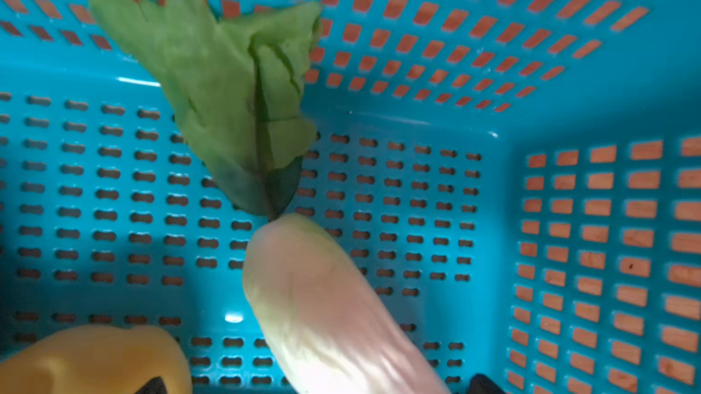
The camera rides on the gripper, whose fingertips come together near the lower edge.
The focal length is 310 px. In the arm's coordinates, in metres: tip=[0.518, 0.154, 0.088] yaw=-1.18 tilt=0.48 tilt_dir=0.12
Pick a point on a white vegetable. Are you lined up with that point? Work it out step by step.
White vegetable: at (346, 345)
Going straight down, the gripper lands at: (308, 362)
Gap right in the image ≈ 0.014 m
Gap up in the image ≈ 0.006 m
Image right, in the arm's axes = (cos(yaw), sin(yaw)) = (cos(-1.18), sin(-1.18)) = (0.381, -0.925)
Image up, in the arm's axes = (-sin(yaw), cos(yaw)) = (0.925, 0.381)
Move = gap right × image right + gap up × image up = 0.014 × (0.381, -0.925) + 0.006 × (0.925, 0.381) = (0.011, -0.011) m
Target = tip + move = (0.518, 0.154) + (0.011, -0.011) = (0.529, 0.143) m
Length of the move = √(0.011² + (-0.011)²) = 0.016 m
Lined up (within 0.02 m)? 0.016 < 0.02, so yes
